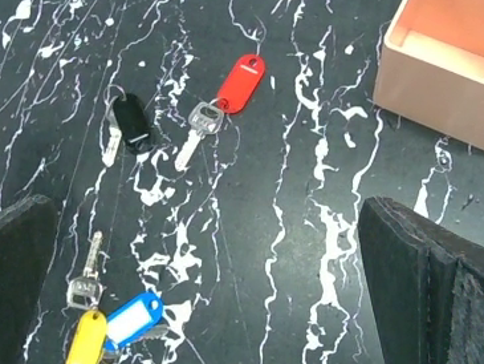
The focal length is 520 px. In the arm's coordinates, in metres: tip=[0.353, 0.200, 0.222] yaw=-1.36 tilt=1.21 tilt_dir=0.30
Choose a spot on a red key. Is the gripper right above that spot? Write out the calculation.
Red key: at (243, 79)
Going straight down, the gripper lands at: (282, 270)
Offset right in the image: about -0.022 m
Offset up in the image: about 0.135 m
Image right, in the arm's axes = (cos(yaw), sin(yaw)) = (cos(-1.36), sin(-1.36)) = (0.209, -0.978)
Image up, in the arm's axes = (-sin(yaw), cos(yaw)) = (0.978, 0.209)
Move = offset right * image right + offset up * image up = -0.022 * (0.209, -0.978) + 0.135 * (0.978, 0.209) = (0.127, 0.050) m
Goal = tip + move = (0.353, 0.200) + (0.127, 0.050) = (0.480, 0.250) m
Distance to move = sqrt(0.127^2 + 0.050^2) = 0.136 m
Lined up (within 0.02 m)? 0.136 >= 0.02, so no
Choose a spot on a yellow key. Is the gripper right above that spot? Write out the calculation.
Yellow key: at (90, 335)
Going straight down, the gripper lands at: (282, 270)
Offset right in the image: about -0.127 m
Offset up in the image: about -0.039 m
Image right, in the arm's axes = (cos(yaw), sin(yaw)) = (cos(-1.36), sin(-1.36)) = (0.209, -0.978)
Image up, in the arm's axes = (-sin(yaw), cos(yaw)) = (0.978, 0.209)
Move = offset right * image right + offset up * image up = -0.127 * (0.209, -0.978) + (-0.039) * (0.978, 0.209) = (-0.065, 0.116) m
Goal = tip + move = (0.353, 0.200) + (-0.065, 0.116) = (0.288, 0.316) m
Distance to move = sqrt((-0.065)^2 + 0.116^2) = 0.133 m
Lined up (within 0.02 m)? 0.133 >= 0.02, so no
